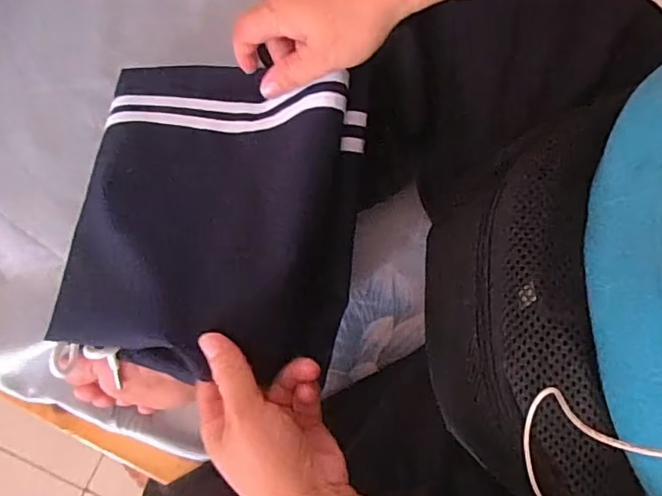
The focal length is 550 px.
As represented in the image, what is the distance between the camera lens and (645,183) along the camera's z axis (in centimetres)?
24.4

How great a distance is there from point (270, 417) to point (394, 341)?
0.211 metres

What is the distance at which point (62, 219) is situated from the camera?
1.685 ft

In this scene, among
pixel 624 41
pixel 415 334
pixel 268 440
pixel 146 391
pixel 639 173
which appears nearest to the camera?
pixel 639 173

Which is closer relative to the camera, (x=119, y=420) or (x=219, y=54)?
(x=119, y=420)

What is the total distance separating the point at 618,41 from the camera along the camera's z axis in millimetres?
390

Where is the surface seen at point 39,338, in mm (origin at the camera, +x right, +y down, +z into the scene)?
(-251, 77, 473)

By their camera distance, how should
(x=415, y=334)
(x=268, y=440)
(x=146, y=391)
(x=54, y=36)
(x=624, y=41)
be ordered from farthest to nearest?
(x=54, y=36) > (x=415, y=334) > (x=146, y=391) > (x=624, y=41) > (x=268, y=440)

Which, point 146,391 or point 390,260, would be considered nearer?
point 146,391

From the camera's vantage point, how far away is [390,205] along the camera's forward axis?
50.1cm

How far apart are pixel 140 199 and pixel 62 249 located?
0.124 metres

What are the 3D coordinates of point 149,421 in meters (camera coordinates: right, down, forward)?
(-0.158, 0.151, 0.479)

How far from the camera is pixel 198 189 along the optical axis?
1.412 feet

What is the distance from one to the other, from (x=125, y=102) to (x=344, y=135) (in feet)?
0.692

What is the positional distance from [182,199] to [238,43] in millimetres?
125

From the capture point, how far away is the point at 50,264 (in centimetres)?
50.2

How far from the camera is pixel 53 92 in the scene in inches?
21.35

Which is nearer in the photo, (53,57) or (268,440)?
(268,440)

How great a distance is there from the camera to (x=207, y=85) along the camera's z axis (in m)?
0.462

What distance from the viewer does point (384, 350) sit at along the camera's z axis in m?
0.494

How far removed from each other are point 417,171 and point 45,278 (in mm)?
343

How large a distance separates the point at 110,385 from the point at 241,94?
0.855 ft

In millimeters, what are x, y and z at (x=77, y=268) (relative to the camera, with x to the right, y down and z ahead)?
(-201, 16, 436)
